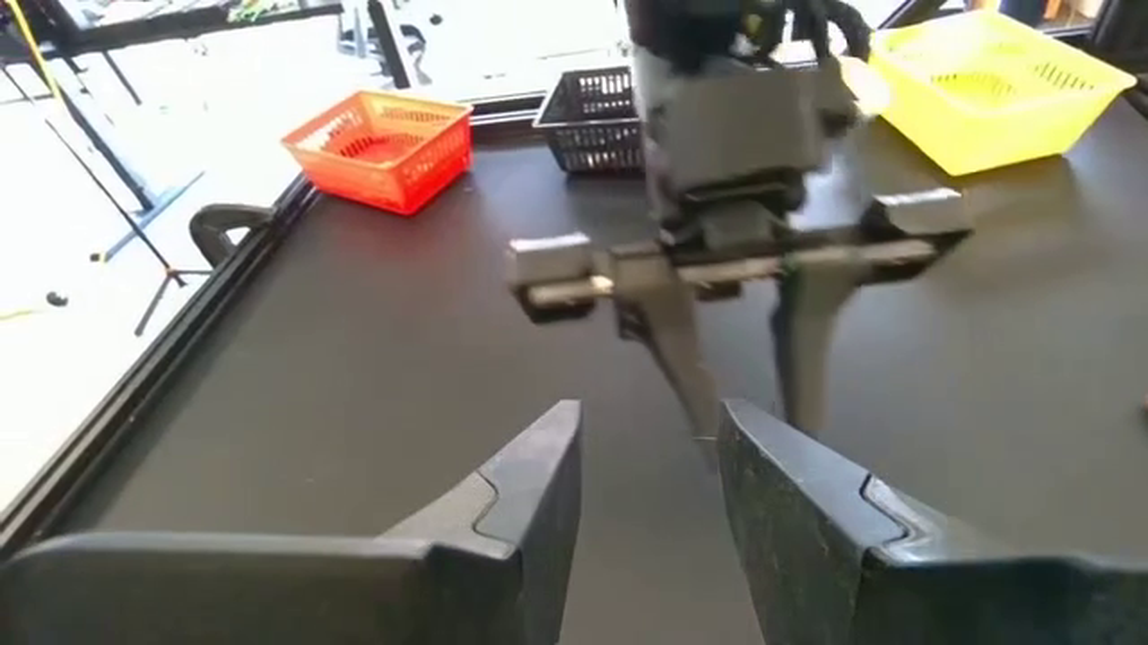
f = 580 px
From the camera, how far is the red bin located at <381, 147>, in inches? Approximately 23.6 in
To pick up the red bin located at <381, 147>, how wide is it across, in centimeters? Approximately 18.2 cm
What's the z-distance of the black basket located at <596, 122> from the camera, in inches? Approximately 18.4 in
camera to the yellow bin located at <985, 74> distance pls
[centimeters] Approximately 49.1 cm
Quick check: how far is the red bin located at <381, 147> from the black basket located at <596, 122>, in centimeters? Approximately 25.7 cm
